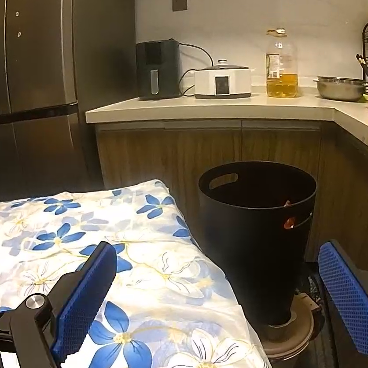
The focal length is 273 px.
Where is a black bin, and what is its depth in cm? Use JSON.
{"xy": [258, 234], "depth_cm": 41.7}
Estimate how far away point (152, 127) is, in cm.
102.5
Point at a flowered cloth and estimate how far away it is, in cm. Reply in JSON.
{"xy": [148, 282], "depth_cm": 35.1}
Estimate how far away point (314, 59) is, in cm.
133.7
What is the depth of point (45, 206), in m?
0.541
